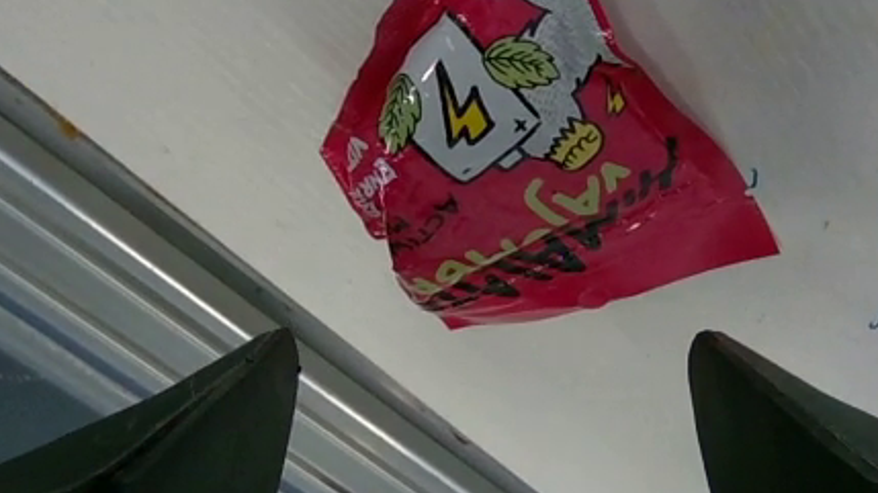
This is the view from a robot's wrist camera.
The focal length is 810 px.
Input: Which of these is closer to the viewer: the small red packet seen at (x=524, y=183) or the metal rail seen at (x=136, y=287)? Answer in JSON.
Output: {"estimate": "small red packet"}
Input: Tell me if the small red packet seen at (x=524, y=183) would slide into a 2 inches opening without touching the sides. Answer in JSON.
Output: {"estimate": false}
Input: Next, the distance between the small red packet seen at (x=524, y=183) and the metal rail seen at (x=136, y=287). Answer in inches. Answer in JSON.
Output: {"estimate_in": 5.6}
